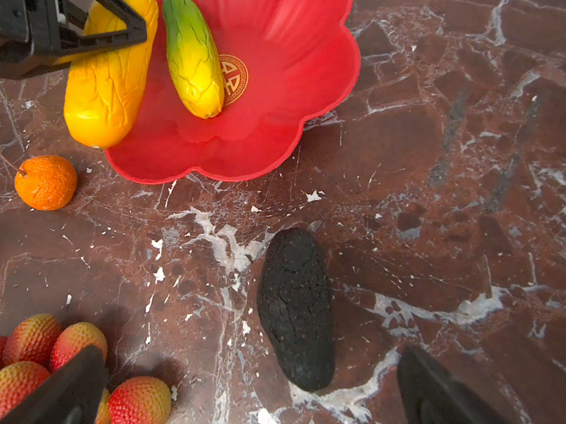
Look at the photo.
Question: Would the yellow fruit @ (107, 78) be to the left of the fingers in this picture?
Answer: Yes

Question: Is the tangerine to the left of the tool center point of the end effector?
Answer: Yes

Question: In the frame, is the dark avocado right or left of the jaws?
Answer: Right

Question: For the dark avocado to reach the yellow fruit @ (107, 78), which vertical direction in the image does it need to move?
Answer: Up

